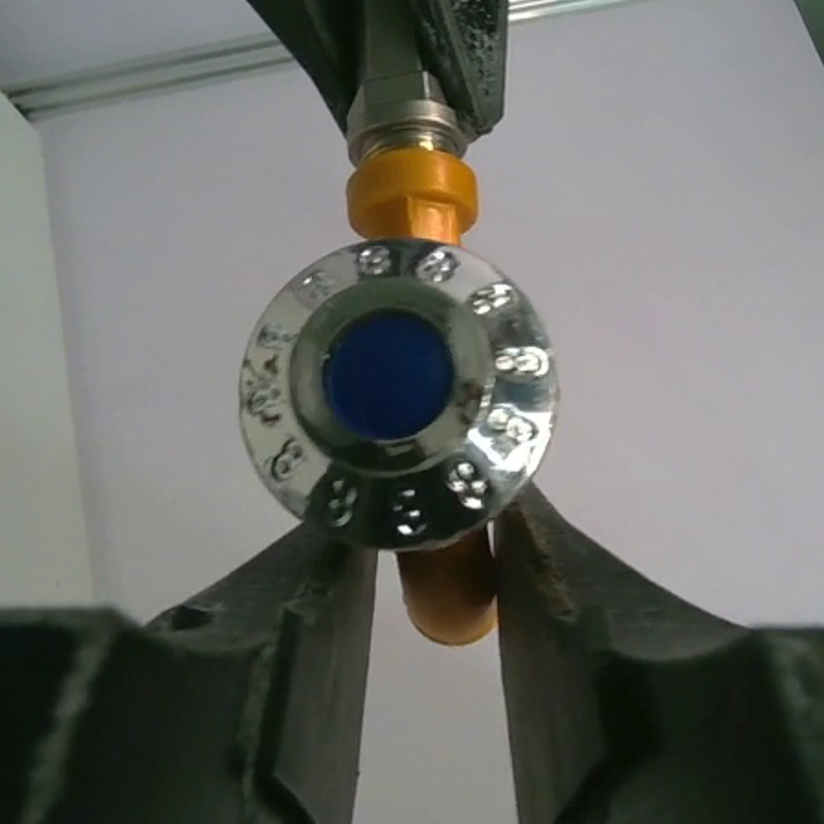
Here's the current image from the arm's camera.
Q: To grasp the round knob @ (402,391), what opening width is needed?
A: 4.2 cm
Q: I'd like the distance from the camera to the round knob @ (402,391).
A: 9.0 cm
